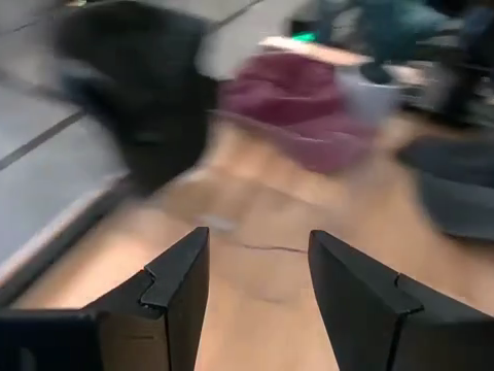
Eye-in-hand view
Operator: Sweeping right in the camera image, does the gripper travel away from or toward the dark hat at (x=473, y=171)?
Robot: Toward.
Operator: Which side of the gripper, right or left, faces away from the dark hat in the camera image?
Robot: Left.
